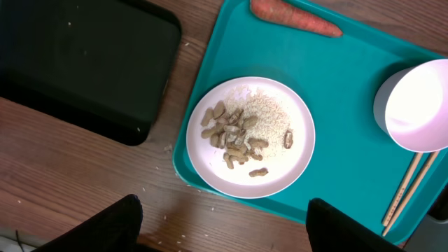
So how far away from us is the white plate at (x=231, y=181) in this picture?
Depth: 36.4cm.
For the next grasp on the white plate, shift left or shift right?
For the white plate, it's right.
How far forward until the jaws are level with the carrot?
Approx. 24.2cm.
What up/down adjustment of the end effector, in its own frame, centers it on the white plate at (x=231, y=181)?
Move 16.7cm down.
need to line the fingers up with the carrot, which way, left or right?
Should be right.
